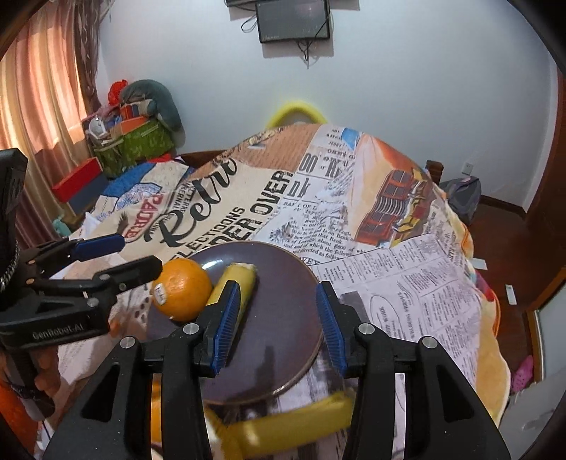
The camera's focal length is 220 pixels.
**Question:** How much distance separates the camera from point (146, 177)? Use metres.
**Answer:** 0.847

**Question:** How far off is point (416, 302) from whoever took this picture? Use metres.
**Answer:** 0.200

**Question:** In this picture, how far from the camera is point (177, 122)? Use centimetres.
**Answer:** 133.9

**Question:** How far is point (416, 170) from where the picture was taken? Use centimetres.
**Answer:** 42.0

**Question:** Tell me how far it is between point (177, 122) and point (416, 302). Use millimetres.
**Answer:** 1697

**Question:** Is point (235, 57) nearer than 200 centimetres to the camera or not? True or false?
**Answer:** true

